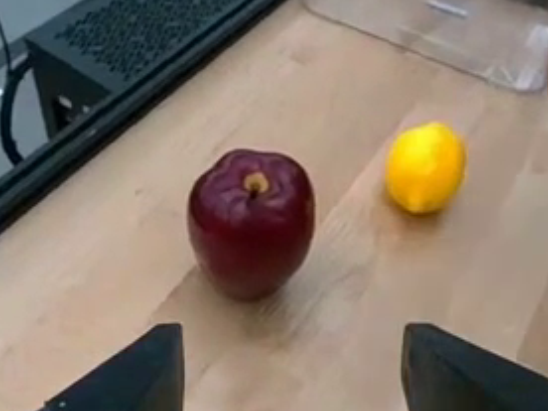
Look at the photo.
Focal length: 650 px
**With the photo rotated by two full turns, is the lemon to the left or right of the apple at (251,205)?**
Right.

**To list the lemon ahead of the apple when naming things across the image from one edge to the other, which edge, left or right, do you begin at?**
Right.

